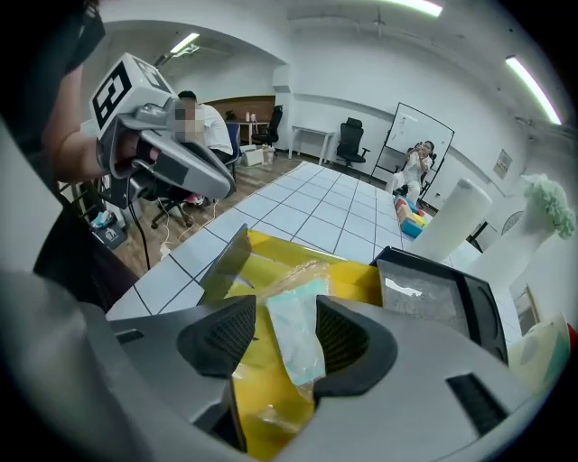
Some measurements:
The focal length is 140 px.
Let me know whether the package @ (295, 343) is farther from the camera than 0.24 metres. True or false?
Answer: false
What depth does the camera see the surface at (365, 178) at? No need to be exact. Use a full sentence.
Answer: The picture puts the surface at (365, 178) at a depth of 2.7 metres.
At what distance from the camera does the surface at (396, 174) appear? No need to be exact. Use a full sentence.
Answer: The camera is separated from the surface at (396, 174) by 1.8 metres.
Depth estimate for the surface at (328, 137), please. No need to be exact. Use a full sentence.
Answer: The distance from the camera to the surface at (328, 137) is 2.4 metres.
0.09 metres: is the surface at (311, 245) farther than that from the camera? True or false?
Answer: true
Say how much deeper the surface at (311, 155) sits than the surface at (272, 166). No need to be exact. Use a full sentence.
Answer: From the camera, the surface at (311, 155) is more distant than the surface at (272, 166) by 0.6 metres.
